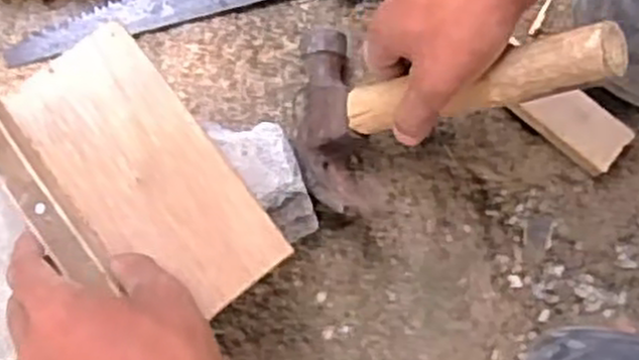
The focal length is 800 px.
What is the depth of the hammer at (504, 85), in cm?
44.5
